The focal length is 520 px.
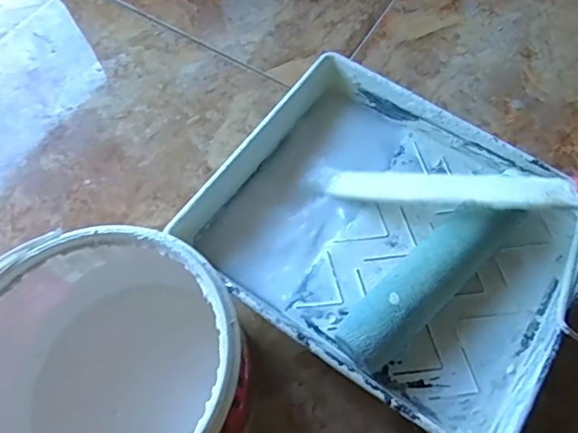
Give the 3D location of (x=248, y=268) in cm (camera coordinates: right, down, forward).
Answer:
(-3.9, 5.1, 53.4)

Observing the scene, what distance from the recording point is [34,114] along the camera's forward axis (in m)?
0.65

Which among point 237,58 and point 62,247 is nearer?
point 62,247

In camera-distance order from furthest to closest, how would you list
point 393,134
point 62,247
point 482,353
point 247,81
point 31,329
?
point 247,81 > point 393,134 > point 482,353 > point 31,329 > point 62,247

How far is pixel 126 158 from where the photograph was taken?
2.030ft

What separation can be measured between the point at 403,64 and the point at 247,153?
0.853 ft

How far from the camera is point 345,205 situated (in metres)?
0.55

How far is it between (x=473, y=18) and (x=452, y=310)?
42.2 centimetres

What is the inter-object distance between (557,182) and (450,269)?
11.9 centimetres

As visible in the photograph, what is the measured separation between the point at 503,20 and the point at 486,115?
6.71 inches

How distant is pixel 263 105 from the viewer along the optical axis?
2.105 feet

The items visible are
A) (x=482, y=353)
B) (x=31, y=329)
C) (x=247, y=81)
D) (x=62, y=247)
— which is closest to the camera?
(x=62, y=247)

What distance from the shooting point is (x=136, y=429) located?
18.00 inches

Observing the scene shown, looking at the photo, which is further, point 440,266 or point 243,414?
point 440,266

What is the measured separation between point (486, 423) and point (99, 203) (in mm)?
447

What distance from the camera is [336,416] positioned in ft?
1.64

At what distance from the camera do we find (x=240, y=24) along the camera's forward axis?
2.263ft

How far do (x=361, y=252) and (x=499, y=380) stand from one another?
0.565ft

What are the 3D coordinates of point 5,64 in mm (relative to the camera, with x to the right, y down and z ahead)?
(-357, -194, 685)

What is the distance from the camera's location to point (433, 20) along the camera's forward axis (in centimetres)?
68.4

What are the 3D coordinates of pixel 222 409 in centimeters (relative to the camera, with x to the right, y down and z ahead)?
(-3.9, 11.7, 33.5)

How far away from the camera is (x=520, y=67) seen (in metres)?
0.65

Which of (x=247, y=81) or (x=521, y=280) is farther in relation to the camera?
(x=247, y=81)
